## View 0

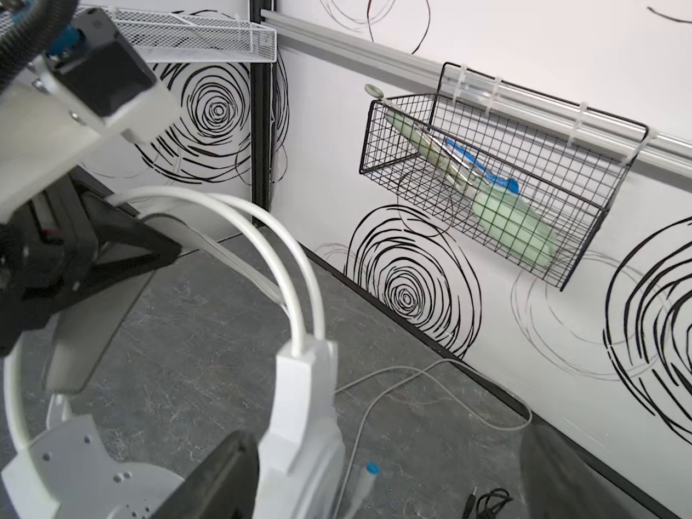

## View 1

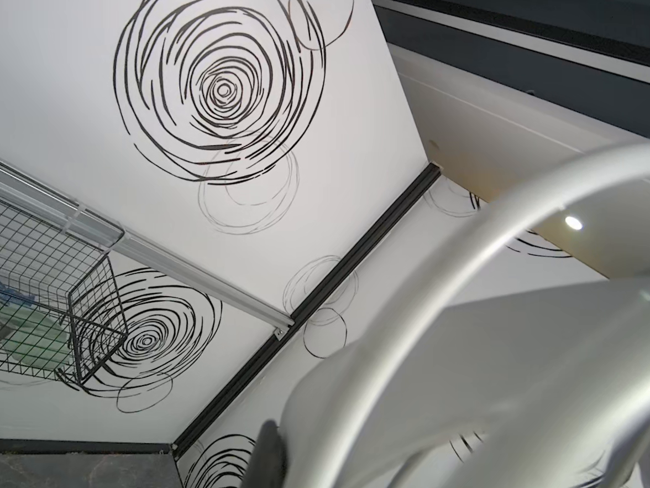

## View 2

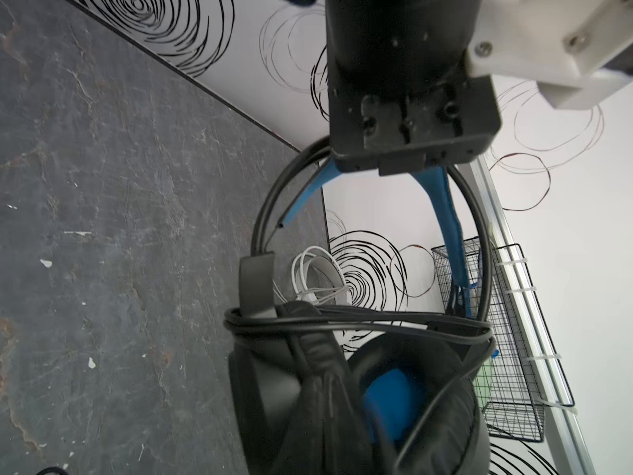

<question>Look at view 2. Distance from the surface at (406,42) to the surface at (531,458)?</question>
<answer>Around 68.0 cm.</answer>
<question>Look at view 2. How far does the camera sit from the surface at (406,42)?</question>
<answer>Around 9.0 cm.</answer>
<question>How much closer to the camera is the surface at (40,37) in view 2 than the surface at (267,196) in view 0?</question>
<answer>57.1 cm.</answer>
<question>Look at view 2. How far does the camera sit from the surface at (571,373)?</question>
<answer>Around 45.4 cm.</answer>
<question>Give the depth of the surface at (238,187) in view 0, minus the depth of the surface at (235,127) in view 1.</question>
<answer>31.3 cm.</answer>
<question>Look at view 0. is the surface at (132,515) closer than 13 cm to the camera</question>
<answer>No.</answer>
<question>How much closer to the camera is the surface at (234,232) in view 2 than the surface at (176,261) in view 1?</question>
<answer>11.4 cm.</answer>
